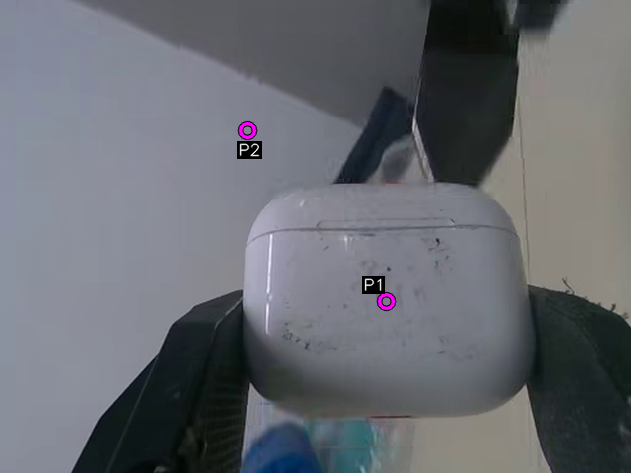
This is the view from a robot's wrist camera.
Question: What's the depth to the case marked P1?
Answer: 0.08 meters

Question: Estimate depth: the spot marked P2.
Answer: 0.94 meters

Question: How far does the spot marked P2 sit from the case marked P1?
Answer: 0.89 meters

